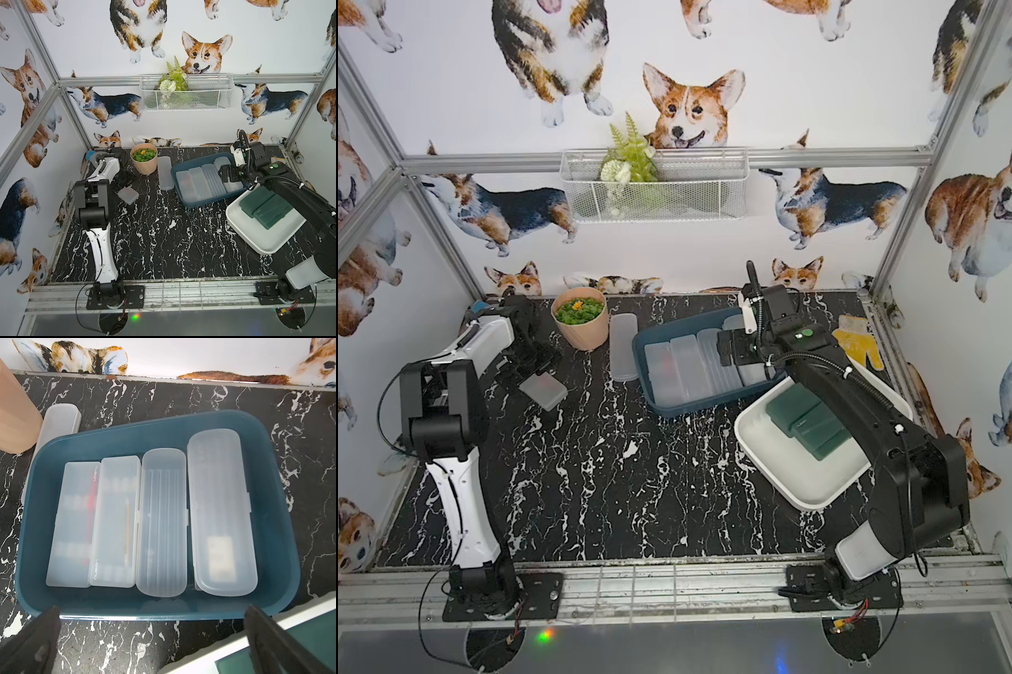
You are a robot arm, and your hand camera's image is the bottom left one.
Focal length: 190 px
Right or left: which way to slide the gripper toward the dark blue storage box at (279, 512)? Right.
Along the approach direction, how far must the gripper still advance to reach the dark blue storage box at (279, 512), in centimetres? 13.4 centimetres.
